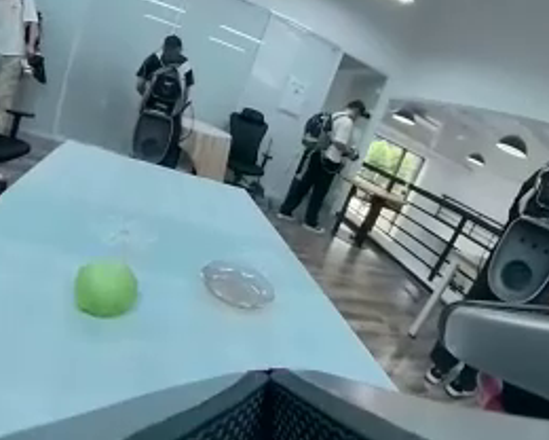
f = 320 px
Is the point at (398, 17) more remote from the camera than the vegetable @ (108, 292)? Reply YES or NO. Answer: YES.
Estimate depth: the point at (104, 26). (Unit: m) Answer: About 2.998 m.
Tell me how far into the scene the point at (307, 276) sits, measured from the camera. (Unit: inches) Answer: About 33.4 in.
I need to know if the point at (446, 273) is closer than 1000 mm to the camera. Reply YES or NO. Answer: NO.
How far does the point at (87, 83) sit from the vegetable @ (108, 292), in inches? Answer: About 147.4 in.
